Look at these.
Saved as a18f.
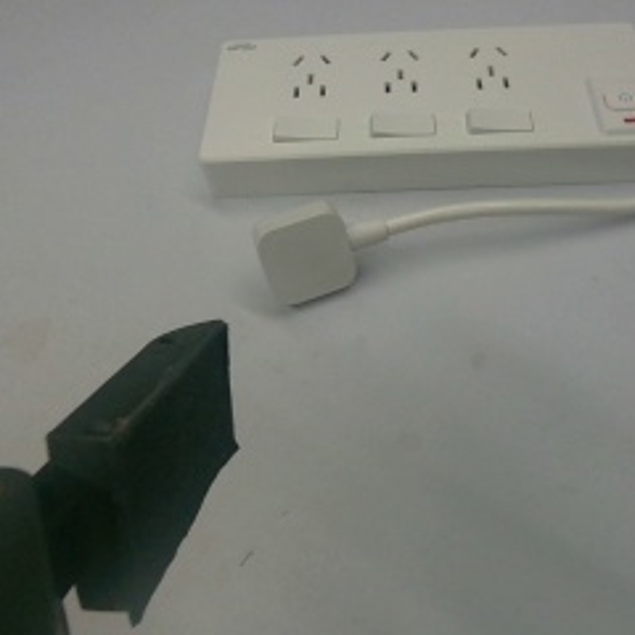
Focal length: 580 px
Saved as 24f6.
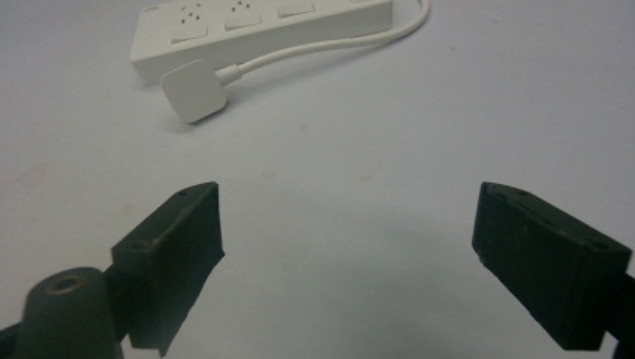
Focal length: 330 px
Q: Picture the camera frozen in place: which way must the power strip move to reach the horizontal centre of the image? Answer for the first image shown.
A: Left.
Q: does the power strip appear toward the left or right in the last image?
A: Left.
